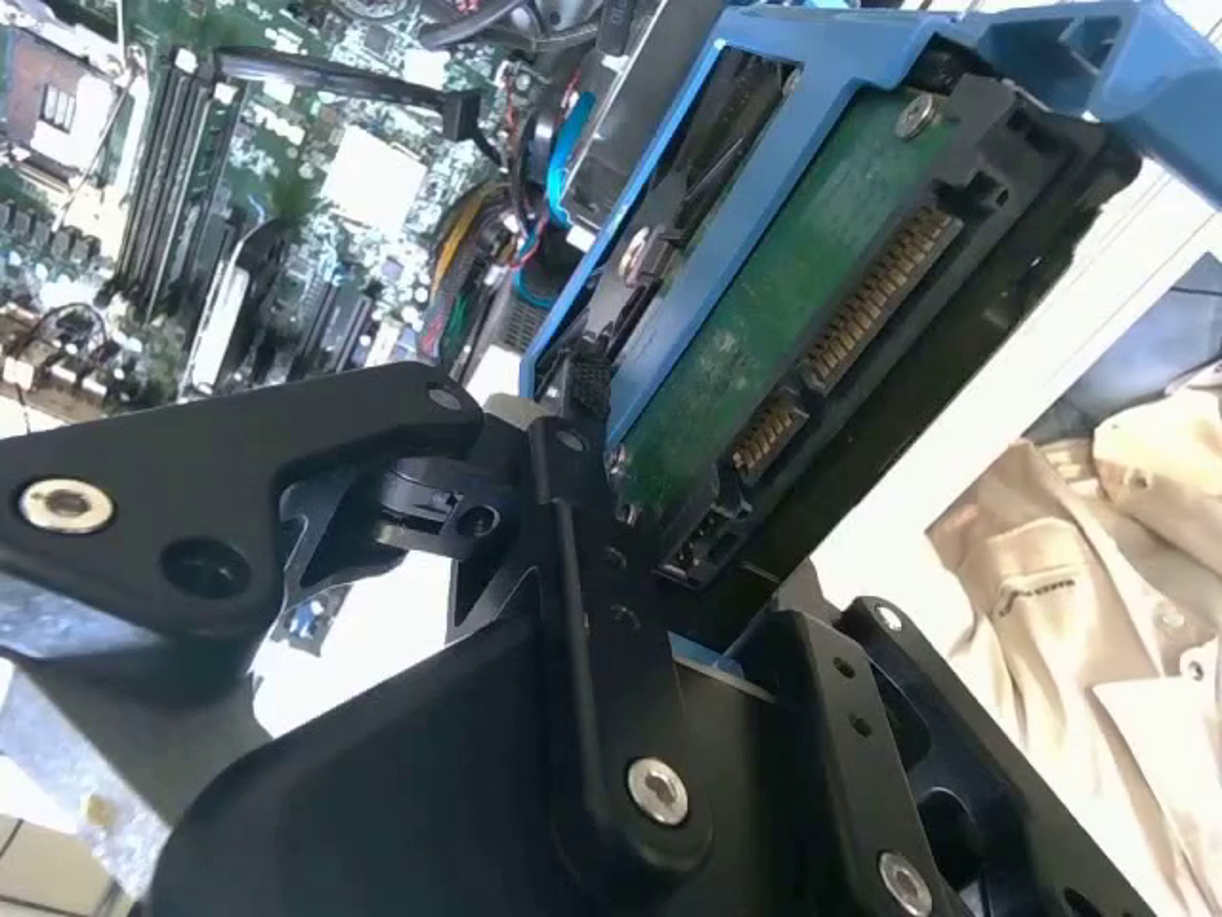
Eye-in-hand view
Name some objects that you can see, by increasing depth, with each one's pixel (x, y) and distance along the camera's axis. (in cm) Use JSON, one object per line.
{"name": "black cable", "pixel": [235, 62], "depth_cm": 25.4}
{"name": "blue cable", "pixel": [568, 136], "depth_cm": 31.4}
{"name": "black cable", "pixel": [524, 211], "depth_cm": 34.7}

